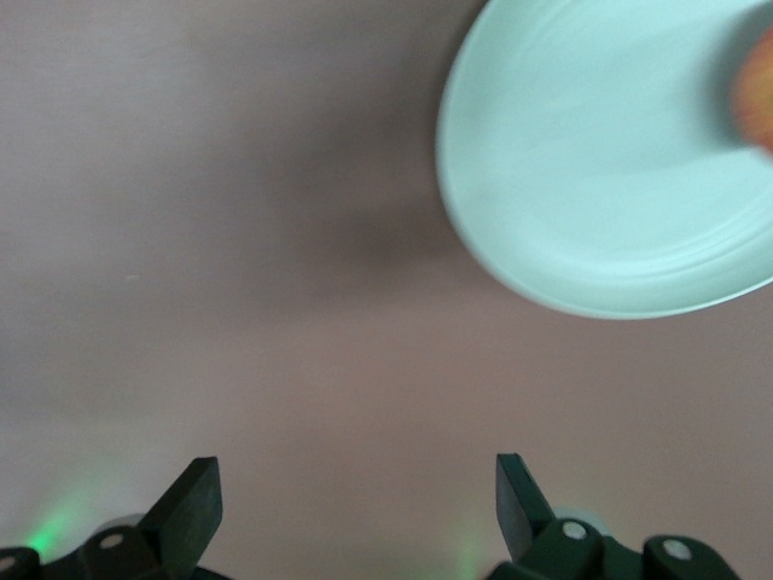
If only the gripper can be moved, which way, right or left, should it go in the camera image to line up with the fruit at (754, 103)? Answer: right
If you pull the plate at (592, 183) toward the centre of the photo, on which side of it are you, left or right? Answer: left
